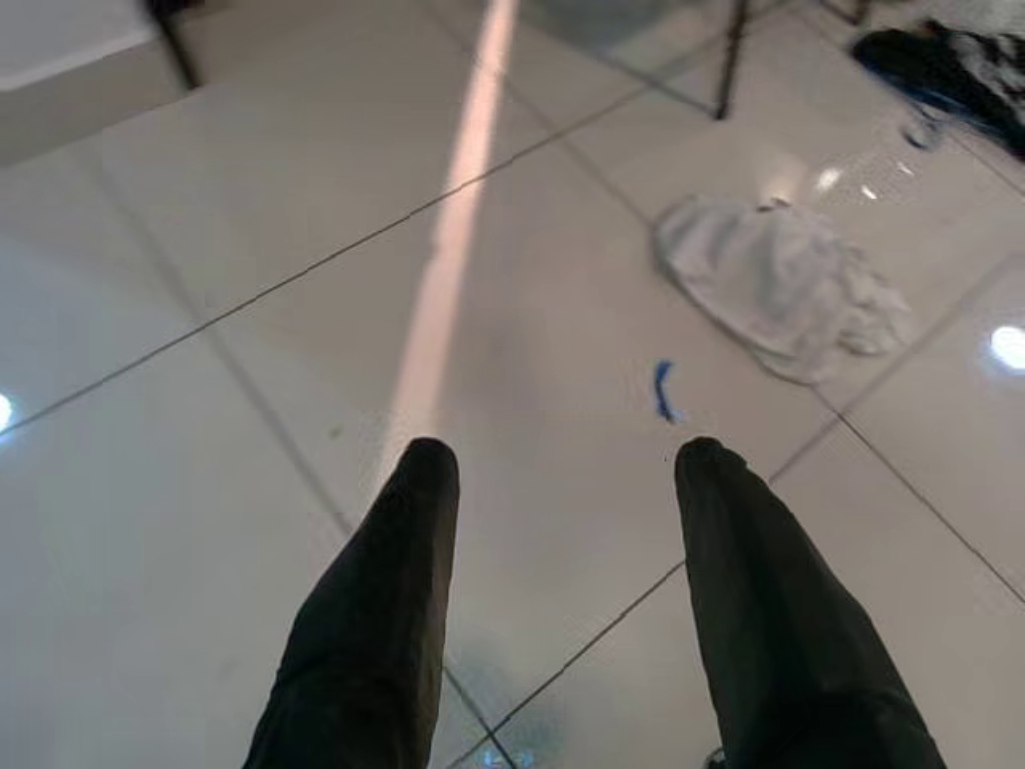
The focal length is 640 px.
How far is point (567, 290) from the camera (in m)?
0.859
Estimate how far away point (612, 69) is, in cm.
103.7
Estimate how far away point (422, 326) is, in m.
0.818
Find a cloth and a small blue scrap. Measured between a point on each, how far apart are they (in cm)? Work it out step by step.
Cloth: at (795, 292), depth ≈ 84.4 cm
Small blue scrap: at (663, 407), depth ≈ 80.5 cm
Offset in the image plane ≈ 23.6 cm
Depth offset = 84.4 − 80.5 = 3.9 cm
Total distance = √(offset in the image plane² + depth offset²) = √(23.6² + 3.9²) = 23.9 cm
